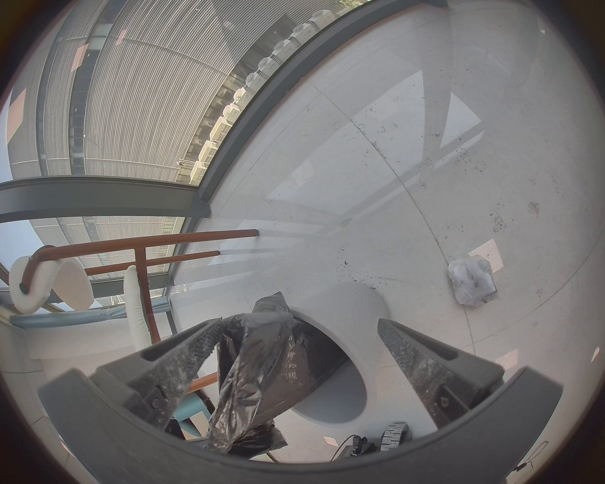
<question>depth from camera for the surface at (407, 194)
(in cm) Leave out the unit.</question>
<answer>31.2</answer>
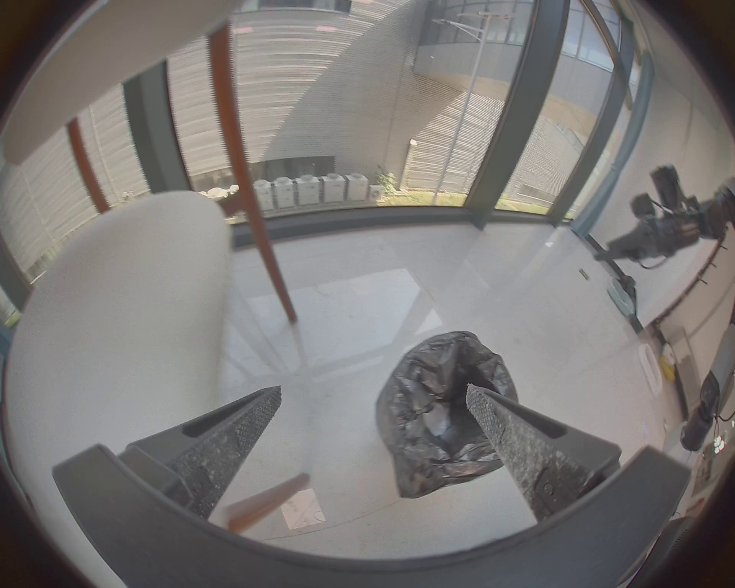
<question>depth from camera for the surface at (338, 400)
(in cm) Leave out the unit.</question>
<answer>44.5</answer>
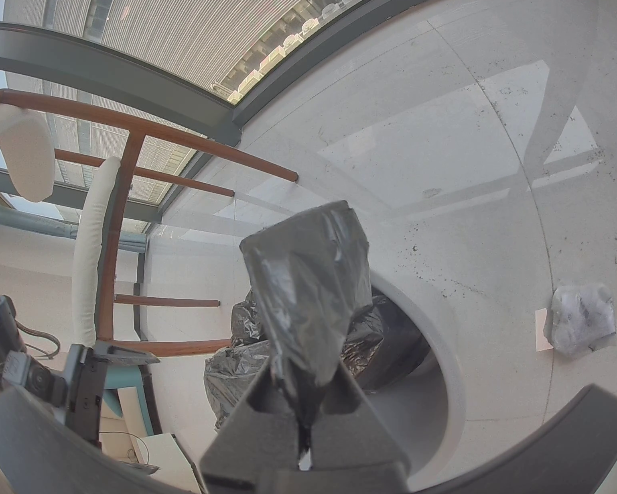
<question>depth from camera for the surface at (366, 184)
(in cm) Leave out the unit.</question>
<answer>40.4</answer>
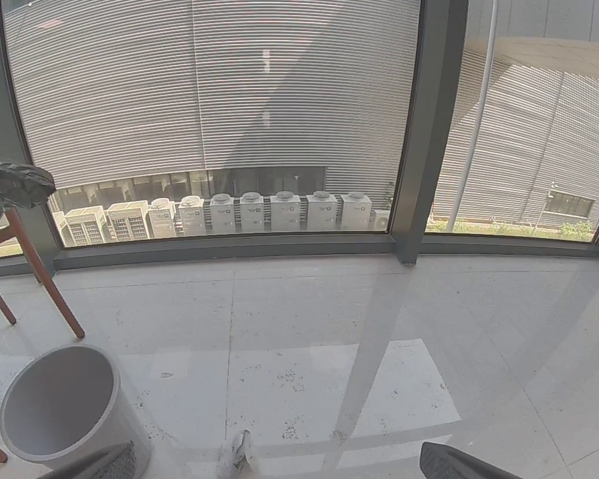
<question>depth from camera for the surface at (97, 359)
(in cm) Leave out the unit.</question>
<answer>42.4</answer>
